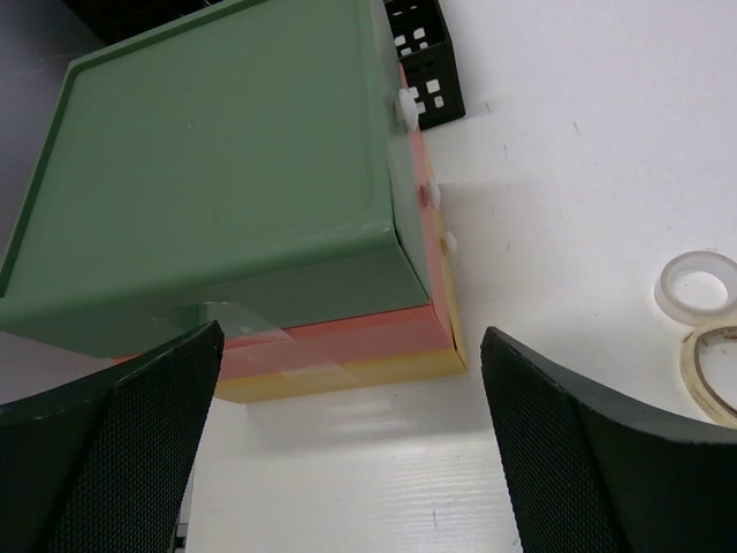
Q: At what distance from the camera does the surface at [51, 370] appear?
A: approx. 0.330 m
Q: Is it the case that the surface at [600, 437] is closer to the camera than the surface at [676, 106]?
A: yes
Q: What is the distance between the camera and the surface at [244, 131]?
A: approx. 0.207 m
Q: how far away is the surface at [58, 217] from the camera in this shot
A: approx. 0.225 m
Q: The surface at [179, 297] nearer to the lens than the surface at [205, 327]?
A: no
Q: Determine the distance from the surface at [205, 327] to the surface at [51, 370].
A: approx. 0.271 m
